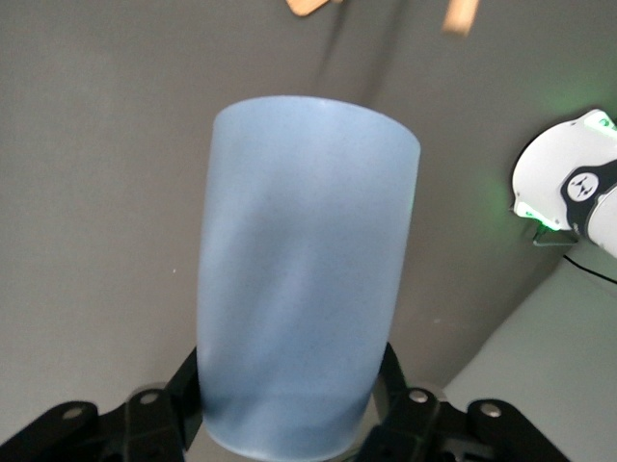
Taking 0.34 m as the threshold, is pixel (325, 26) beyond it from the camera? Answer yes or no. Yes.
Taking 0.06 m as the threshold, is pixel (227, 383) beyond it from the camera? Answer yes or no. Yes.
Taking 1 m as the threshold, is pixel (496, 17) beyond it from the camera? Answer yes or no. No.
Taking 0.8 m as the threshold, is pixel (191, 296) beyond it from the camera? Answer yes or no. No.
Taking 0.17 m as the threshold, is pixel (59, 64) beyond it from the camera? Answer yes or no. Yes.
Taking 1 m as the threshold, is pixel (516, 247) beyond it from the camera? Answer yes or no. No.
